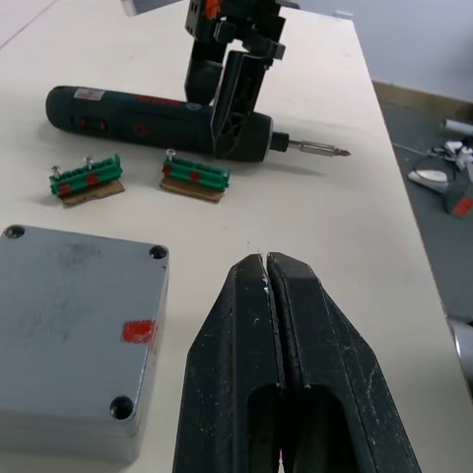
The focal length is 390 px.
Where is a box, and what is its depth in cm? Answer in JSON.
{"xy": [45, 325], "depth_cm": 13.8}
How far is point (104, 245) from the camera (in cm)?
16.7
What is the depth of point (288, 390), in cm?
6.1
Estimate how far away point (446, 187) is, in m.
1.312
